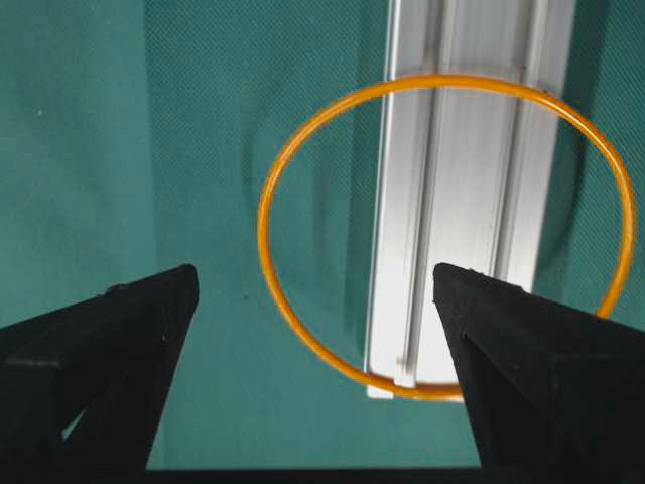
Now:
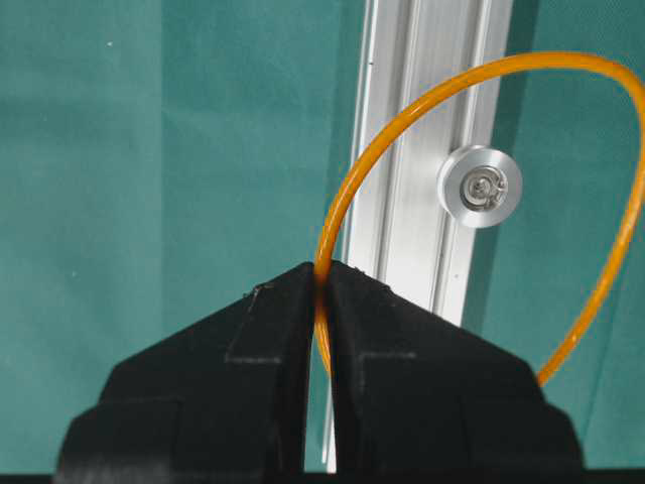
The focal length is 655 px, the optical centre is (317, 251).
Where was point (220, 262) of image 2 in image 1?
[225, 100]
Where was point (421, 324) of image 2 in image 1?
on the gripper
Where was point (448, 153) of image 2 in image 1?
out of view
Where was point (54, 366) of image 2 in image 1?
[24, 243]
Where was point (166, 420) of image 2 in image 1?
on the gripper
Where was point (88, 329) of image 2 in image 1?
[62, 193]
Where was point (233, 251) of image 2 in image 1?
[242, 84]
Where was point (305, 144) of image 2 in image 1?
out of view
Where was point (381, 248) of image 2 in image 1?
[439, 59]
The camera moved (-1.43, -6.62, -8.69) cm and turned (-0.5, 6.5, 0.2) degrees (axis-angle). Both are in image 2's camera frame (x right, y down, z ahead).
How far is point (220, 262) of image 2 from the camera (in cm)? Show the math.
Match in image 1: (225, 100)
Lens distortion: small
With the camera's turn undone = (225, 100) rotated by (0.5, -6.5, -0.2) degrees = (147, 91)
Parallax in y = 91 - 262 = -171 px
Pixels from centre = 91 - 251 = -160 px
Depth = (focal length · move down - pixels from centre · move ahead) / parallax = (655 · (-6.62) - (-160) · (-8.69)) / (-171) = (-4336.1 - 1390.4) / (-171) = -5726.5 / (-171) = 33.5 cm
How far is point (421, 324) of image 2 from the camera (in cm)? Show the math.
Match in image 1: it moves with the camera, so can't triangulate
Depth ≈ 10.1 cm
